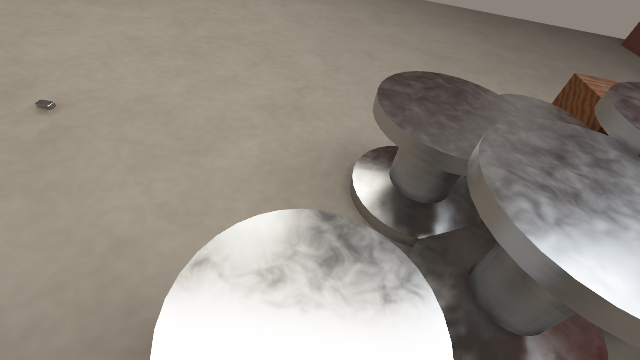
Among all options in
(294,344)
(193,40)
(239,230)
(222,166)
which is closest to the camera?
(294,344)

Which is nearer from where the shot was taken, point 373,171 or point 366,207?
point 366,207

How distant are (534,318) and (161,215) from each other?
1.22m

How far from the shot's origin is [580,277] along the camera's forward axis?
0.54 metres

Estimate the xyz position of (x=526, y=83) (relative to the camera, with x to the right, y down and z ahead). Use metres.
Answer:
(1.649, -0.771, 2.528)

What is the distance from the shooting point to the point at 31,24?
2011mm

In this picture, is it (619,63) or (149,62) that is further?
(619,63)

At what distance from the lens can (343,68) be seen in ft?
7.31

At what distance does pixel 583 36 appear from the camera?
3828 mm

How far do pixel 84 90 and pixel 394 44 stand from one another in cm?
224.9

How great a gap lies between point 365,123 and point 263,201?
0.81 meters

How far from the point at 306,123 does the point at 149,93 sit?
84.3cm

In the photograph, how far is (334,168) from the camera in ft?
4.82

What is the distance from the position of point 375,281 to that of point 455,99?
0.81 metres

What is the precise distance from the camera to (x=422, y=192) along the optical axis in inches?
47.84

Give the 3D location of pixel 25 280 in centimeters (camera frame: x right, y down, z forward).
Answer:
(-85.9, 29.3, 92.3)

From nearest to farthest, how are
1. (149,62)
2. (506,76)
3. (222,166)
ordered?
(222,166) → (149,62) → (506,76)

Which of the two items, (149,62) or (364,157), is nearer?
(364,157)

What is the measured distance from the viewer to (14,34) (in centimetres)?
189.3

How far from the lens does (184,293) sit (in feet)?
1.86

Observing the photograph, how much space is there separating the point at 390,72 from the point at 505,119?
1329 mm

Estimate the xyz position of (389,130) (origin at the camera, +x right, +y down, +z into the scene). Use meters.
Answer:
(0.222, -0.158, 1.009)

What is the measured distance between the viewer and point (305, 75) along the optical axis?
207.1 cm
